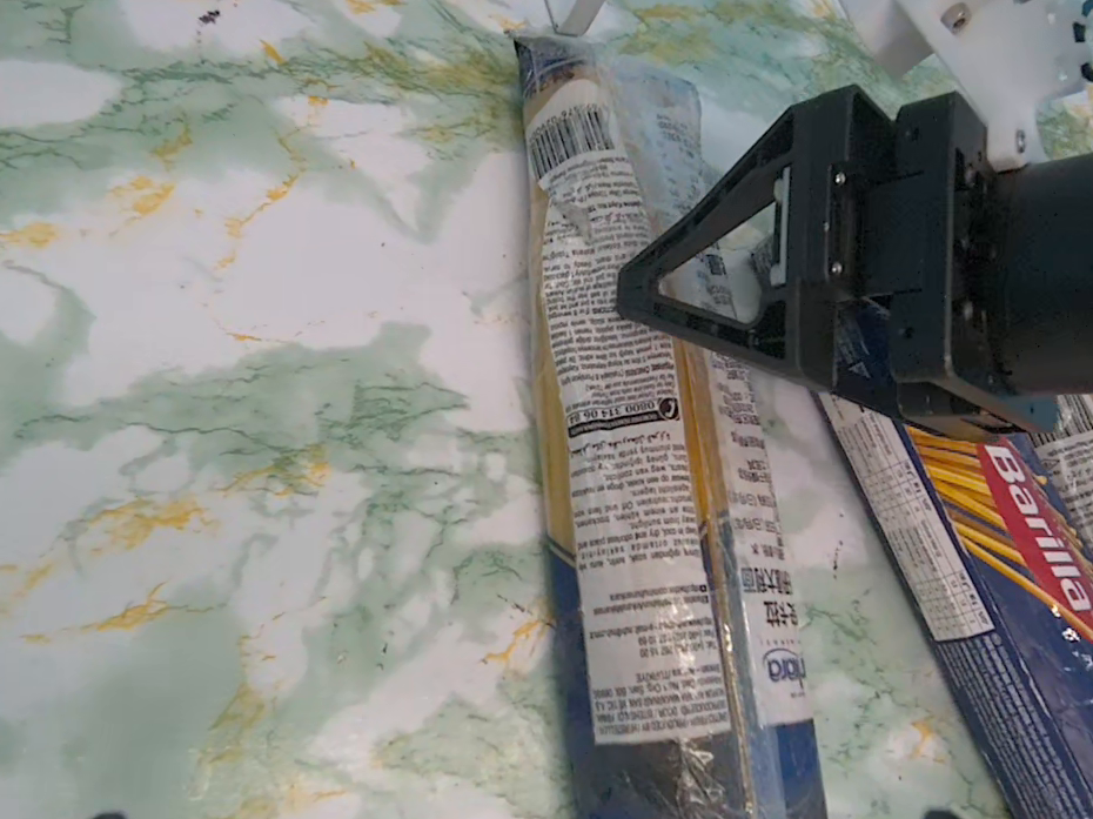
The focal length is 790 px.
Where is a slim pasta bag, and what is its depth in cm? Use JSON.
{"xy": [670, 571], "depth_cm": 22.5}
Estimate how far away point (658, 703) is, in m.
0.214
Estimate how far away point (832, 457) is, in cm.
31.6
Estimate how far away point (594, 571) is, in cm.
22.9
